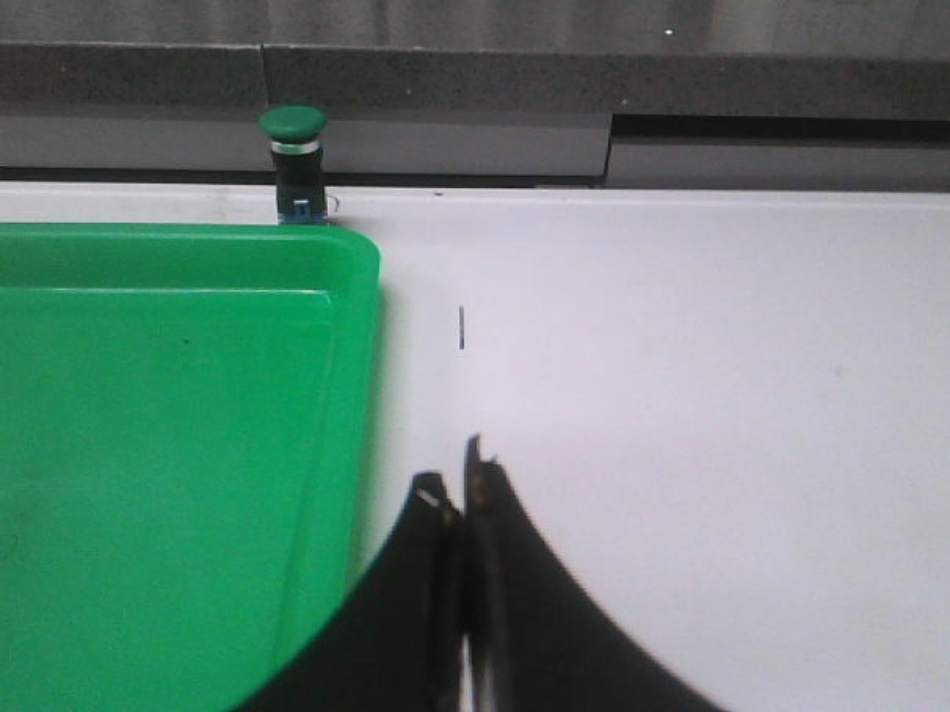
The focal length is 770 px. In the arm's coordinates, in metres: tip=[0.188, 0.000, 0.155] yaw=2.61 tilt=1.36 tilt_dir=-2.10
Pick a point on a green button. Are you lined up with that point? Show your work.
Green button: pixel (286, 123)
Spot straight below the gripper: below the picture
Error right in the picture ≈ -0.096 m
Error up in the picture ≈ 0.341 m
Picture right, in the arm's axes = (cos(yaw), sin(yaw)) = (cos(2.61), sin(2.61)) = (-0.862, 0.507)
Picture up, in the arm's axes = (-sin(yaw), cos(yaw)) = (-0.507, -0.862)
Move = error right × picture right + error up × picture up = -0.096 × (-0.862, 0.507) + 0.341 × (-0.507, -0.862) = (-0.090, -0.343) m
Goal = tip + move = (0.188, 0.000) + (-0.090, -0.343) = (0.098, -0.343) m
Distance to move = √((-0.090)² + (-0.343)²) = 0.355 m
Lined up (within 0.02 m)? 0.355 ≥ 0.02, so no
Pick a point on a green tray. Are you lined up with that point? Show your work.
Green tray: pixel (160, 381)
Spot straight below the gripper: below the picture
Error right in the picture ≈ -0.140 m
Error up in the picture ≈ 0.203 m
Picture right, in the arm's axes = (cos(yaw), sin(yaw)) = (cos(2.61), sin(2.61)) = (-0.862, 0.507)
Picture up, in the arm's axes = (-sin(yaw), cos(yaw)) = (-0.507, -0.862)
Move = error right × picture right + error up × picture up = -0.140 × (-0.862, 0.507) + 0.203 × (-0.507, -0.862) = (0.018, -0.246) m
Goal = tip + move = (0.188, 0.000) + (0.018, -0.246) = (0.206, -0.246) m
Distance to move = √(0.018² + (-0.246)²) = 0.247 m
Lined up (within 0.02 m)? 0.247 ≥ 0.02, so no
